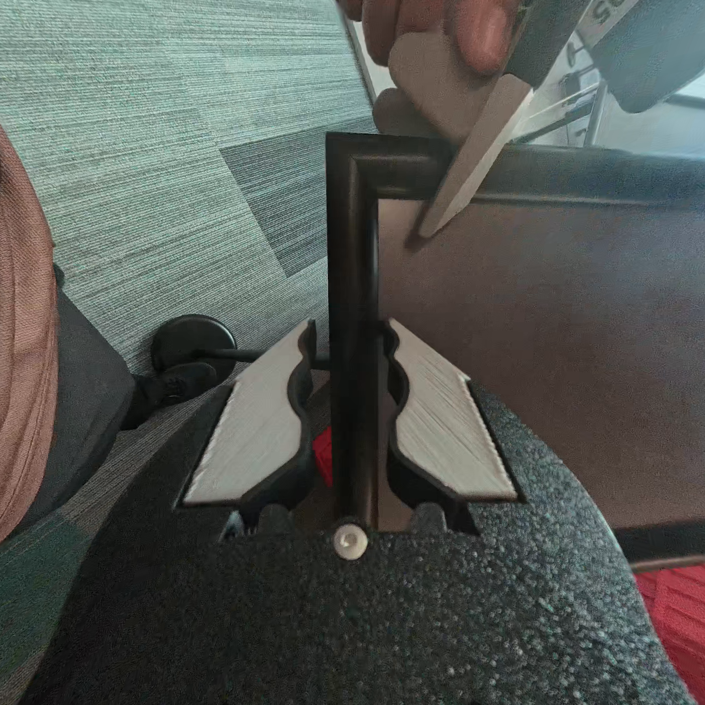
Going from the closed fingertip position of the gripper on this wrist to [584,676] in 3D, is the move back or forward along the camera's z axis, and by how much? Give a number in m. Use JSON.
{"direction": "back", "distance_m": 0.114}

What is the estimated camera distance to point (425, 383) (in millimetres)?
95

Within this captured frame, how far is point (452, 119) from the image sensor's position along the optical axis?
124 millimetres

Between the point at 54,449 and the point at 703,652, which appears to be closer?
the point at 54,449

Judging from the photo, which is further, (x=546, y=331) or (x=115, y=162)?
(x=115, y=162)

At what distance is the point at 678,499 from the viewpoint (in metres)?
0.197

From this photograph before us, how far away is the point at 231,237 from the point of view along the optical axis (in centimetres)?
101.0

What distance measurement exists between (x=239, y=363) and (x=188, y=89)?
2.847 ft

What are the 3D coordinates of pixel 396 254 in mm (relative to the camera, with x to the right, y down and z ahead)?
(22, -49, 148)

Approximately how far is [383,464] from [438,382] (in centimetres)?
8.6

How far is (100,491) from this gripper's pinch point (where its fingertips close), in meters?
1.013

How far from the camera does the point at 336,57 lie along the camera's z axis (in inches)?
50.45

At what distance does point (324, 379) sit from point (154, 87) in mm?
1083

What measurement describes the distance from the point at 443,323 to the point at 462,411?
0.268ft

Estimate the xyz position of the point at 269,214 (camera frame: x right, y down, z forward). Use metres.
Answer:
(-0.309, -0.511, 1.098)

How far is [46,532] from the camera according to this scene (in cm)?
72.9

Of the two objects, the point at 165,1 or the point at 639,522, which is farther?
the point at 165,1

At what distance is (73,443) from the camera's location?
0.246 meters

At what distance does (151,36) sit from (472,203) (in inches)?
49.51

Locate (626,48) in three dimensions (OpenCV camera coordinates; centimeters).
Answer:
(14.4, -16.0, 15.6)

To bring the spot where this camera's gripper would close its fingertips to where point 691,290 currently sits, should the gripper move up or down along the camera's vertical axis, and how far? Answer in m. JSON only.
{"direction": "up", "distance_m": 0.022}

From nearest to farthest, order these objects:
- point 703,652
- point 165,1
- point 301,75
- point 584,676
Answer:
point 584,676 → point 703,652 → point 165,1 → point 301,75

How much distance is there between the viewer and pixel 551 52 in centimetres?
10.9

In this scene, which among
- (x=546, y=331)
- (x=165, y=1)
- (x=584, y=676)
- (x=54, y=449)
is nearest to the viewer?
(x=584, y=676)

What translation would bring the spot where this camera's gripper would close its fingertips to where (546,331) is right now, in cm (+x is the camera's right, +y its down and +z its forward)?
(10.9, 0.2, 1.3)

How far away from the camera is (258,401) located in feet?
0.284

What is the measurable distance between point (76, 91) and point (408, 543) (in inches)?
47.72
